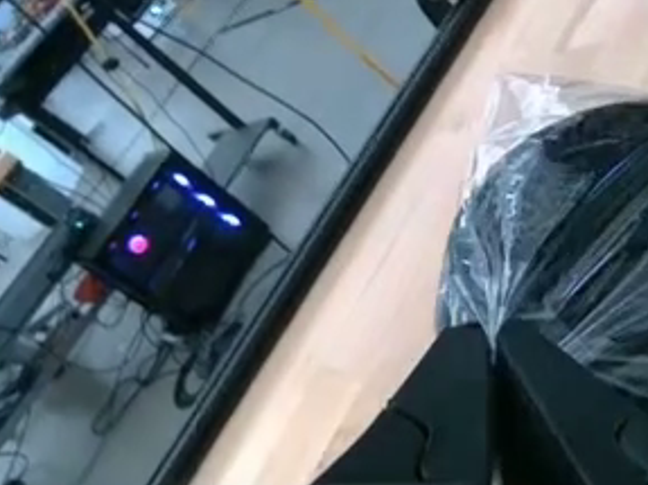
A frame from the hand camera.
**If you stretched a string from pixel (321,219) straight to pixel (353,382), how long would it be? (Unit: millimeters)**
It's about 157 mm.

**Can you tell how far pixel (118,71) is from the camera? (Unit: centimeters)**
Pixel (118,71) sits about 303.4 cm away.

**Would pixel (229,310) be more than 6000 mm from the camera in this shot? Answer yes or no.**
No.

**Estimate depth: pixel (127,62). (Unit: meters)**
3.239 m, roughly.

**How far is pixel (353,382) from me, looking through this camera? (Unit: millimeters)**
437 mm, roughly.

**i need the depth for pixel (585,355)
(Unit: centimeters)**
Depth: 10.7 cm.

